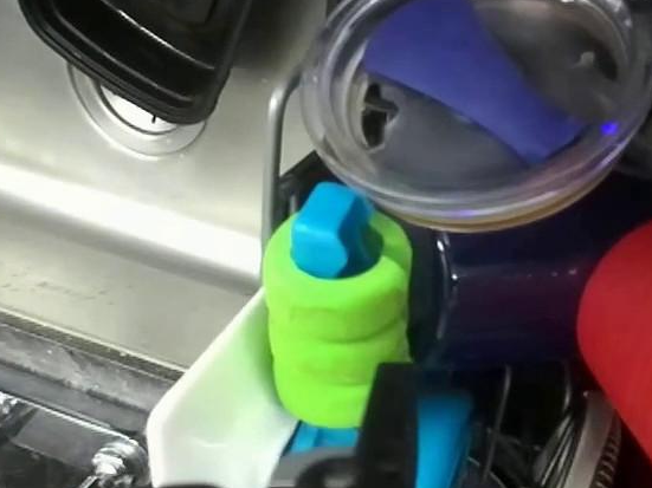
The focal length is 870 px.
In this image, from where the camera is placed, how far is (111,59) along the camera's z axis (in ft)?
2.048

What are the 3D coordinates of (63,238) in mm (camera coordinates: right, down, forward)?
(-198, -3, 729)

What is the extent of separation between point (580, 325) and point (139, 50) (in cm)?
46.6

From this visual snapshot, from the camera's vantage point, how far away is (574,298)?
0.234 m

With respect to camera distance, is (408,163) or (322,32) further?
(322,32)

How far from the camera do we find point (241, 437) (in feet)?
0.785

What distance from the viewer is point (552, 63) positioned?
21.5 cm

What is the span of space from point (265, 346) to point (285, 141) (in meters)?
0.060

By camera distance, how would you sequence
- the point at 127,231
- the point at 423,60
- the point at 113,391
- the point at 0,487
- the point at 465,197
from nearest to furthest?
the point at 465,197
the point at 423,60
the point at 113,391
the point at 0,487
the point at 127,231

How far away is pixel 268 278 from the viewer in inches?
8.45

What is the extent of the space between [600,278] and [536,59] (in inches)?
2.40

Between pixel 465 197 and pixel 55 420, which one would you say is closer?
pixel 465 197

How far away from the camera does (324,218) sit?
8.10 inches

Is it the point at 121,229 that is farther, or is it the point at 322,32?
the point at 121,229

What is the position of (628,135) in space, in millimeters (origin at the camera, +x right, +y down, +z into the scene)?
(69, -25, 191)

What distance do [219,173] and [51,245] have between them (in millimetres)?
144

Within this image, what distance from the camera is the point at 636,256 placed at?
0.219 metres

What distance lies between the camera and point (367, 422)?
0.133 m

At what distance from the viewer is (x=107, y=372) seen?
0.616 meters

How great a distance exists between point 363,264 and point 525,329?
0.058 metres

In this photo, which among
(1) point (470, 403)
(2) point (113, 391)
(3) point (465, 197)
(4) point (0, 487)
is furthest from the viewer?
(4) point (0, 487)

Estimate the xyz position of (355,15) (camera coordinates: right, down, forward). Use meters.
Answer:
(0.009, -0.061, 0.238)

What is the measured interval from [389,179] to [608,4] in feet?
0.238
